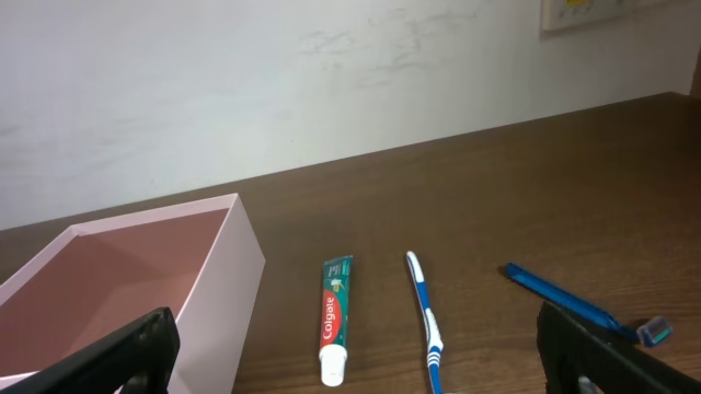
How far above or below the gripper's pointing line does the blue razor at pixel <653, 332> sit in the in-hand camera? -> Down by 0.111m.
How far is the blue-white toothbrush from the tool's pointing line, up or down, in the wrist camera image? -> Down by 0.136m.
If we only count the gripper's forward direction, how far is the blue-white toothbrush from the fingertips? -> 0.123m.
